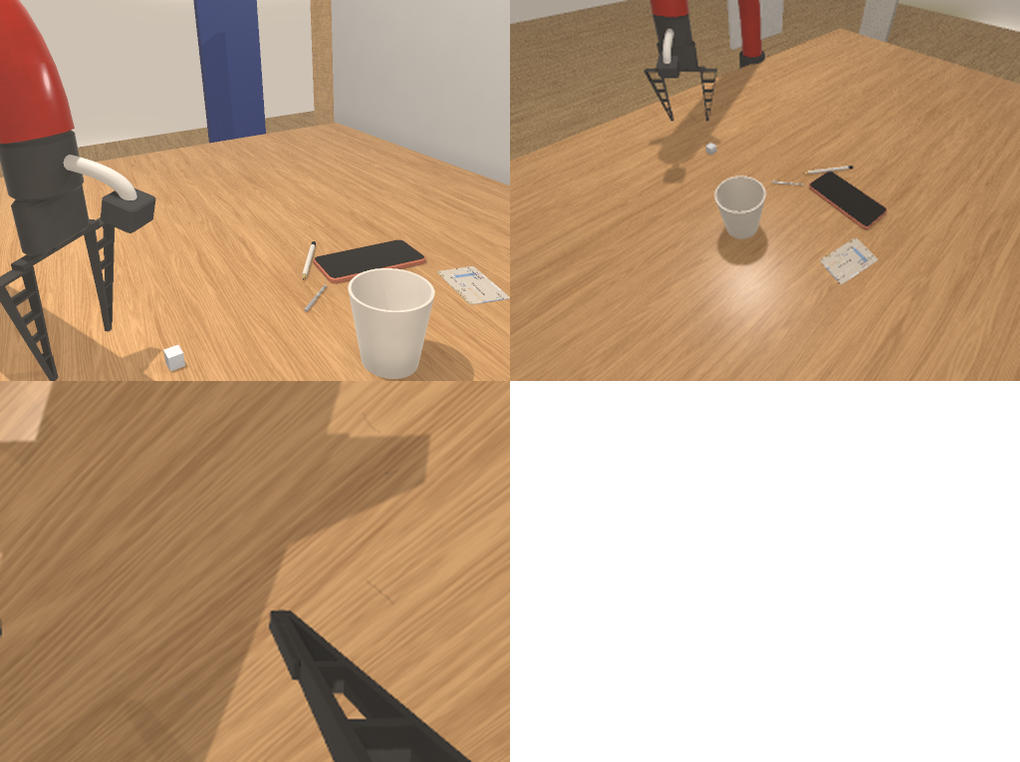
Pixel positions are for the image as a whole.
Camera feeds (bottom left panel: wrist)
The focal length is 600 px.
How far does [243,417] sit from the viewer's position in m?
0.194

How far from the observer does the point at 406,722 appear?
0.135 metres

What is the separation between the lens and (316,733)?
25.0 cm

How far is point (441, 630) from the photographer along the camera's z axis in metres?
0.242

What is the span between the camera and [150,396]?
18.4 centimetres

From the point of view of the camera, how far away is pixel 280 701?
24.1cm

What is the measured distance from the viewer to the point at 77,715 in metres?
0.227

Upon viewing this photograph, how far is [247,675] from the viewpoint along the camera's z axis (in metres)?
0.234
